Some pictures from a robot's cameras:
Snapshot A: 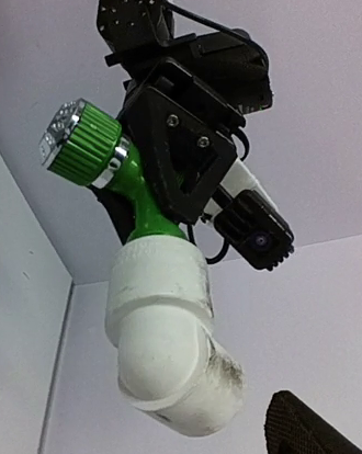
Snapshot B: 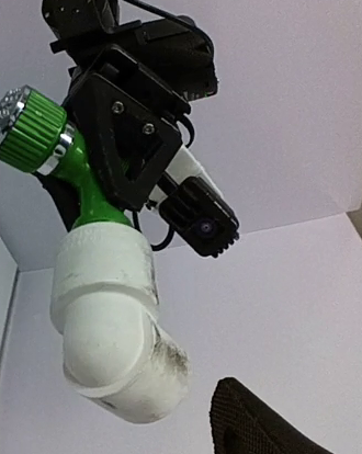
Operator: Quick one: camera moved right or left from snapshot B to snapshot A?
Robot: left
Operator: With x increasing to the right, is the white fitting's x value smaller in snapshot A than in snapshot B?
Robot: no
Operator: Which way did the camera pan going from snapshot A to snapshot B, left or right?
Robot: right
